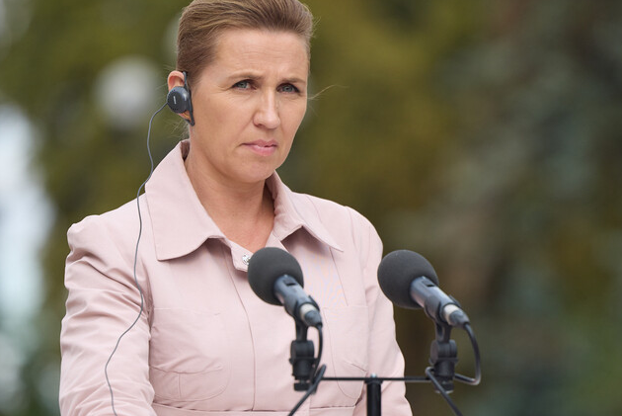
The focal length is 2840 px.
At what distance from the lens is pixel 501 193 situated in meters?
21.8

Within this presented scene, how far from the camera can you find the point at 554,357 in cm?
2424

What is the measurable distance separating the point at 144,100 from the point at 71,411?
66.5ft

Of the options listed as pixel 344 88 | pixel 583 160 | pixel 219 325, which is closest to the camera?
pixel 219 325

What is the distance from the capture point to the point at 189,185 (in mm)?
6670

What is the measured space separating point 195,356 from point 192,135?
83 centimetres

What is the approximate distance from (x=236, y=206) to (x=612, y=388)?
48.9ft

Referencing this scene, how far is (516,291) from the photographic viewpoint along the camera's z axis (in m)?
23.9

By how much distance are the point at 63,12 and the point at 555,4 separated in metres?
9.08

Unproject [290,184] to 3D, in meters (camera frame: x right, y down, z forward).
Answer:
(-0.19, -0.22, 26.39)

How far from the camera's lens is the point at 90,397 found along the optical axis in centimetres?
574

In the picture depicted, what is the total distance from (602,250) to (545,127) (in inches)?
38.9

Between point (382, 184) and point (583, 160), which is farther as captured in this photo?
point (382, 184)

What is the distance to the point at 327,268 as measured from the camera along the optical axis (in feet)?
22.0

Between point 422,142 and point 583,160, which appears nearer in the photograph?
point 583,160

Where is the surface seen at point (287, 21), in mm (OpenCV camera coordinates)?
(-53, -425, 6479)

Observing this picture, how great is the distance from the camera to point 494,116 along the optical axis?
2241cm

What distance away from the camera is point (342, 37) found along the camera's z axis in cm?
2664

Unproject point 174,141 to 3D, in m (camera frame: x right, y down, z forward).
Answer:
(-1.32, -0.64, 27.40)

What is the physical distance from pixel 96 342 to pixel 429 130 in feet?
68.7

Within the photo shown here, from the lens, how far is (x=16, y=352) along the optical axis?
3678 cm

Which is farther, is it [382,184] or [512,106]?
[382,184]

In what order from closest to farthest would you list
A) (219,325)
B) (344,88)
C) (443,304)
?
(443,304) < (219,325) < (344,88)
